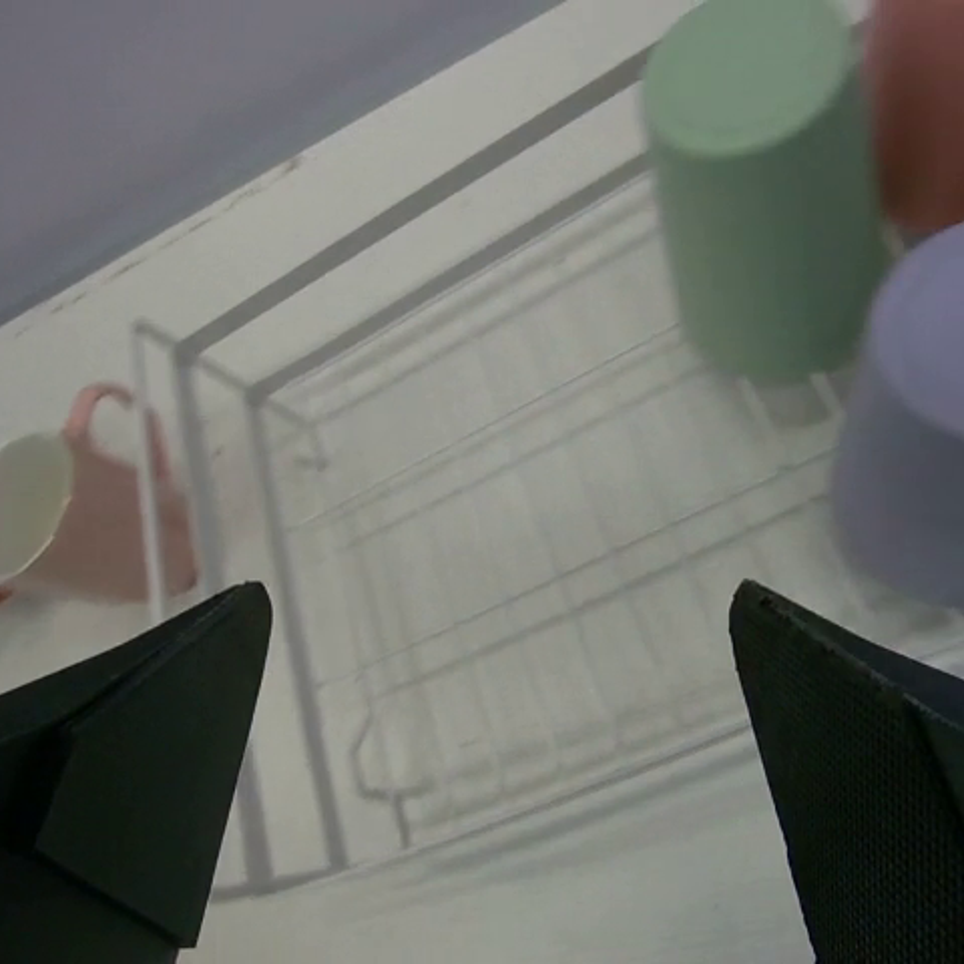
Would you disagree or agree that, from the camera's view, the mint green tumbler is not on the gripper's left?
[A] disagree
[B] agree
[B] agree
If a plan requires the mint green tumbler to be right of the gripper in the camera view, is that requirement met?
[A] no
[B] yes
[B] yes
